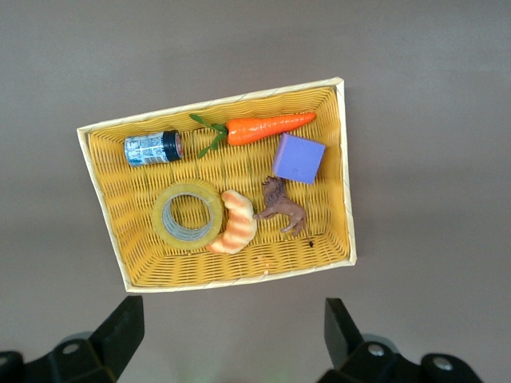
Holding the tape still, which way must the gripper be shifted, right or left as the camera sees it, to end up at the tape?
A) right B) left
B) left
Gust hitting the yellow basket located at (104, 192) on its outward-facing side: would it move left or right in the photo?
A) left B) right
B) right
